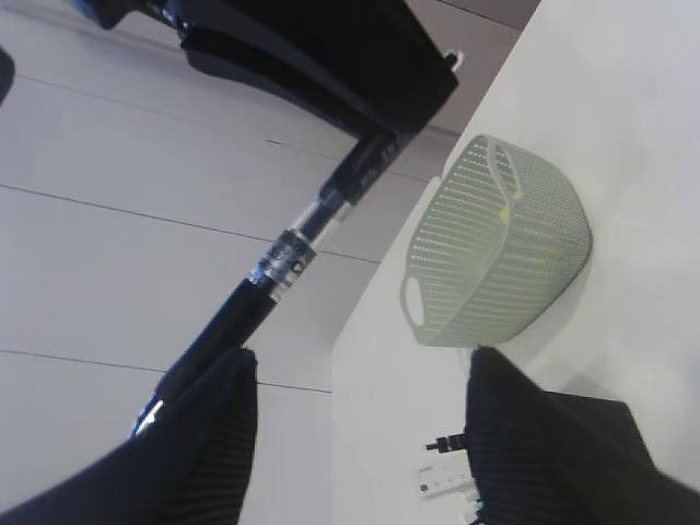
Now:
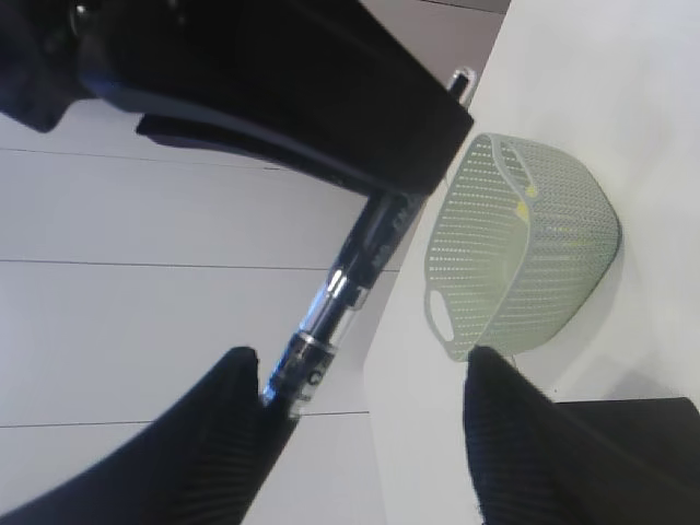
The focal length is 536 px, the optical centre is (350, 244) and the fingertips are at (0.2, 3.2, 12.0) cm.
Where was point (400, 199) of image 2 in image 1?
[391, 135]
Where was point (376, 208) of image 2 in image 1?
[367, 145]
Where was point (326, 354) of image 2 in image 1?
[309, 250]
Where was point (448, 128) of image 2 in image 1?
[438, 87]
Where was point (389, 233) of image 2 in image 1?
[378, 161]
